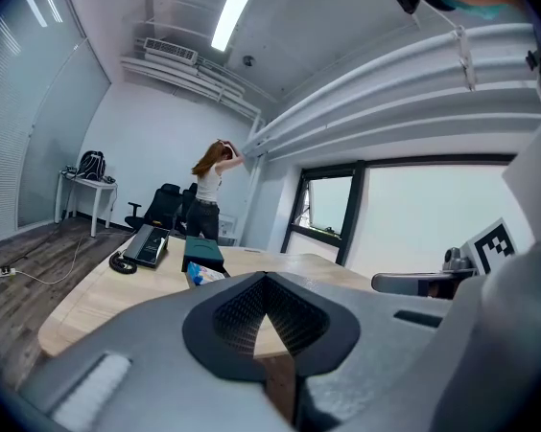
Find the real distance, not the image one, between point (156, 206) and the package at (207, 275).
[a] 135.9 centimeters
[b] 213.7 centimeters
b
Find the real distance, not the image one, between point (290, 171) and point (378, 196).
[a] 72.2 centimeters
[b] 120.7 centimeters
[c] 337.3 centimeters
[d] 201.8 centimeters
b
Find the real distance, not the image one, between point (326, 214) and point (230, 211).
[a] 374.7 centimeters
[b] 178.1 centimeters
b
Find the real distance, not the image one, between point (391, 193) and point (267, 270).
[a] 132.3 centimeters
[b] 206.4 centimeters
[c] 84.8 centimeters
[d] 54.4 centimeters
a
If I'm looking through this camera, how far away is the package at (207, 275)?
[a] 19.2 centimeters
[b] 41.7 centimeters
b
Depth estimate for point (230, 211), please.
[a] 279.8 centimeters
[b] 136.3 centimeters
a
